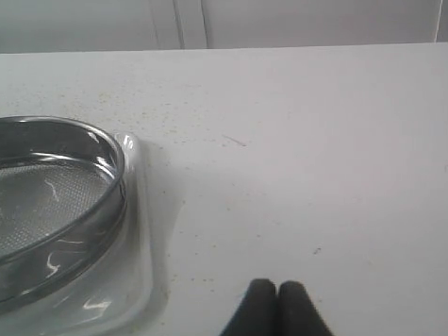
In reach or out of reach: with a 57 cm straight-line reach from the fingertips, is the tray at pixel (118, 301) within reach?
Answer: yes
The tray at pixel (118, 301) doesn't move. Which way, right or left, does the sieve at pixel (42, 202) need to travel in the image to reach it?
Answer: right
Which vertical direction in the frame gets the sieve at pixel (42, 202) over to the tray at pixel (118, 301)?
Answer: down
